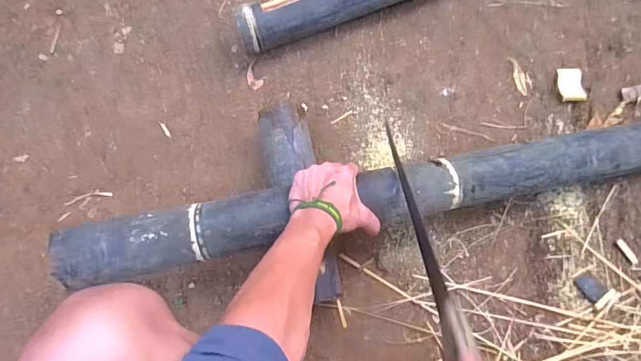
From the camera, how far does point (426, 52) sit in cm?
77.4

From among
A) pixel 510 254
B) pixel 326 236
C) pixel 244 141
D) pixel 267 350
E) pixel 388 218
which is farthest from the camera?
pixel 244 141

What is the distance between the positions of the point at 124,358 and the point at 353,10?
0.638 metres

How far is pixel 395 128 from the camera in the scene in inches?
29.49

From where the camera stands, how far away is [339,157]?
74.4 centimetres

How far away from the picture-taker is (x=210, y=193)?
2.426 feet

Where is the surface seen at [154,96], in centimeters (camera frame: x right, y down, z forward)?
(-29.6, -15.0, 77.6)

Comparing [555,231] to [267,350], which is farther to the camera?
[555,231]

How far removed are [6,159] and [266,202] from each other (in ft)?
1.720

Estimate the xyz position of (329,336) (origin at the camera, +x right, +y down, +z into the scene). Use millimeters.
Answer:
(16, 254, 676)

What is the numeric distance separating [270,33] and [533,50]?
1.566 feet

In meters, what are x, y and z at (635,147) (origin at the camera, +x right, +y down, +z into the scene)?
(0.490, -0.051, 0.629)

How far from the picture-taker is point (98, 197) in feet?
2.442

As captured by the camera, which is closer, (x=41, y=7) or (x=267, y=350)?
(x=267, y=350)

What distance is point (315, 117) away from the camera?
75.2 cm

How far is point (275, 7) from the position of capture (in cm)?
71.3

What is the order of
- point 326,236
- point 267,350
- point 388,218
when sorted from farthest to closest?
point 388,218
point 326,236
point 267,350

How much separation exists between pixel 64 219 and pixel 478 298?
0.705 meters

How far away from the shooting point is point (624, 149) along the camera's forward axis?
2.054 feet

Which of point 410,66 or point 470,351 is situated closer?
point 470,351

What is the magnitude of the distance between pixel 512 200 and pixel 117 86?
727mm

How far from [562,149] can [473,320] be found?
11.79 inches

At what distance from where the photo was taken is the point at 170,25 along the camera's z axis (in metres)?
0.807
